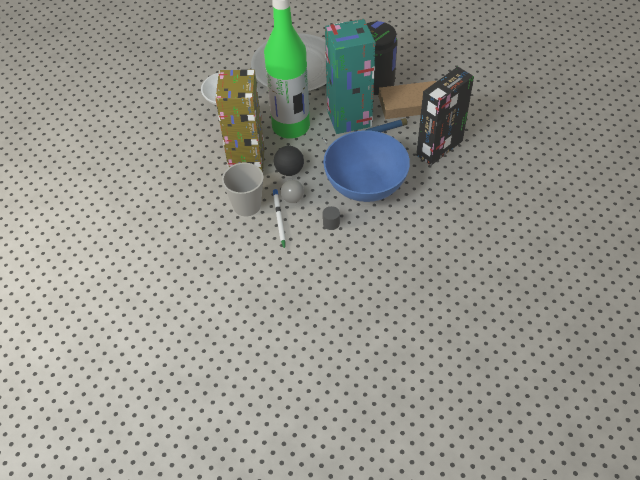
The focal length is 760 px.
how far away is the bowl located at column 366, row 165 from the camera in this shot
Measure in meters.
Approximately 1.44 m
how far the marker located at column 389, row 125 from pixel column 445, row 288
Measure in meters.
Approximately 0.38 m
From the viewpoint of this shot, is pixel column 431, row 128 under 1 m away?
Nope
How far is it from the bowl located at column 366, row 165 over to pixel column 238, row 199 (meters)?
Approximately 0.26 m
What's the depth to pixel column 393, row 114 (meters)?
Approximately 1.51 m
